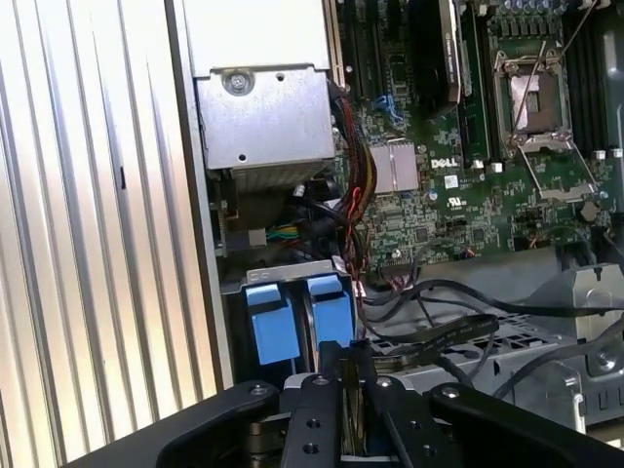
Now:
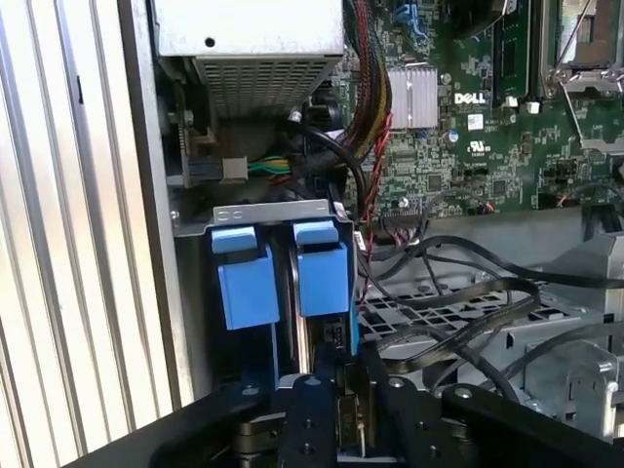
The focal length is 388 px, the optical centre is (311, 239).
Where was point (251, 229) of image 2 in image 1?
[274, 286]
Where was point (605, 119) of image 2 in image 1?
[563, 171]
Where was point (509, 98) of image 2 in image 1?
[476, 162]
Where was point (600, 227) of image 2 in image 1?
[574, 262]
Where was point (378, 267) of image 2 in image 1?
[379, 311]
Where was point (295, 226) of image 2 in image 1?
[309, 281]
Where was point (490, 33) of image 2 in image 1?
[455, 110]
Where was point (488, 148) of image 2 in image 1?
[465, 202]
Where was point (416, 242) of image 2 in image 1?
[410, 287]
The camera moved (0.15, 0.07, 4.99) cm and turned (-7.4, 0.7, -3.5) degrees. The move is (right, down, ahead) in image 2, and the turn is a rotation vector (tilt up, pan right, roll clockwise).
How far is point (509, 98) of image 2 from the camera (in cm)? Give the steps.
In image 1: (476, 162)
Lens distortion: small
Corrected for the turn = (476, 162) rotated by (7.4, -0.7, 3.5) degrees = (482, 119)
Shift in x = 482 - 509 = -27 px
Pixels from centre = 482 - 311 = 171 px
Depth = (focal length × move right - pixels from centre × move ahead) / shift = (388 × 0.15 - 171 × 4.99) / (-27) = (58.2 - 853.29) / (-27) = -795.09 / (-27) = 29.4 cm
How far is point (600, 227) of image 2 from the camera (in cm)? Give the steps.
In image 1: (574, 262)
Lens distortion: small
Corrected for the turn = (574, 262) rotated by (7.4, -0.7, 3.5) degrees = (566, 228)
Shift in x = 566 - 600 = -34 px
Pixels from centre = 566 - 311 = 255 px
Depth = (focal length × move right - pixels from centre × move ahead) / shift = (388 × 0.15 - 255 × 4.99) / (-34) = (58.2 - 1272.45) / (-34) = -1214.25 / (-34) = 35.7 cm
